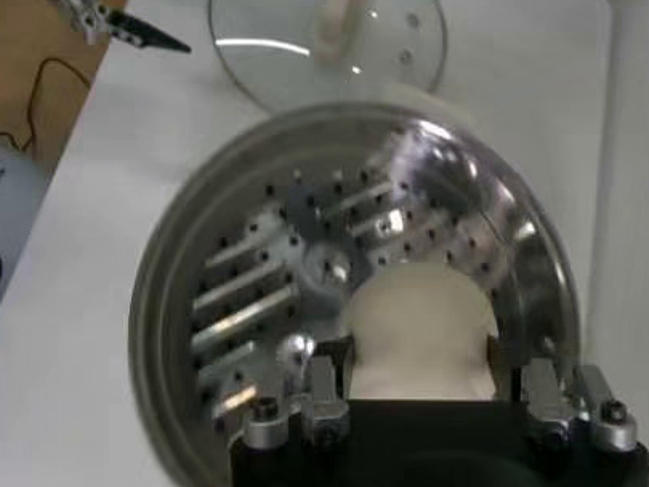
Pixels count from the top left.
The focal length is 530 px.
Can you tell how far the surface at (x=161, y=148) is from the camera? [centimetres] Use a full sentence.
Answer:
The z-distance from the camera to the surface at (x=161, y=148) is 55.5 centimetres.
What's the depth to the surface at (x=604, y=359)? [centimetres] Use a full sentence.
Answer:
The distance from the camera to the surface at (x=604, y=359) is 54.6 centimetres.
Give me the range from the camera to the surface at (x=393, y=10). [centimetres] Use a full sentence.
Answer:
From the viewpoint of this photo, the surface at (x=393, y=10) is 62.3 centimetres away.
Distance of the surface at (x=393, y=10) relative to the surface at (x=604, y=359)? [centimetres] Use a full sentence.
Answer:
The surface at (x=604, y=359) and the surface at (x=393, y=10) sit about 47.6 centimetres from each other.
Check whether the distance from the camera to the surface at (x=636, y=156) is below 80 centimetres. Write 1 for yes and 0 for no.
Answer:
1
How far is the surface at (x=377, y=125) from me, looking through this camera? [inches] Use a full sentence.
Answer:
The depth of the surface at (x=377, y=125) is 15.3 inches.
